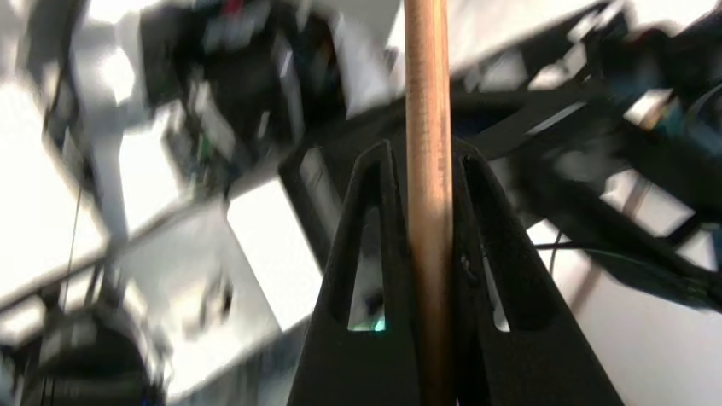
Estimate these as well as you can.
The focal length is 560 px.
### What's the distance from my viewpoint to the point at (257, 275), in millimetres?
512 mm.

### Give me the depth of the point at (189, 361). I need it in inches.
19.8 in.

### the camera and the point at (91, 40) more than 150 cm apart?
No.

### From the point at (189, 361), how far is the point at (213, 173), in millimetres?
432 mm.

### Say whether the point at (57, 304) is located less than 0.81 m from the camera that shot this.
Yes.

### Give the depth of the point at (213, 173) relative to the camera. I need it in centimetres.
88.3 cm.

